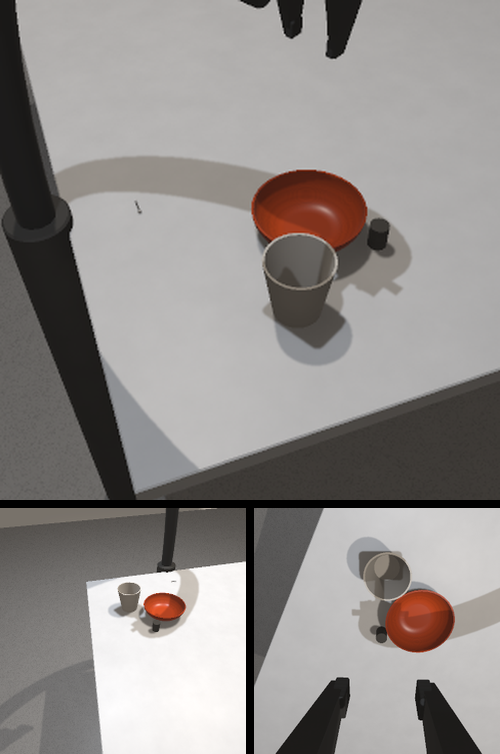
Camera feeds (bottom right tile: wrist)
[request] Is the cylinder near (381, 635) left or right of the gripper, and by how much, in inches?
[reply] Left 0.5 in.
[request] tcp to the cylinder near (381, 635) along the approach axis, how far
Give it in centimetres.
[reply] 33.3 cm.
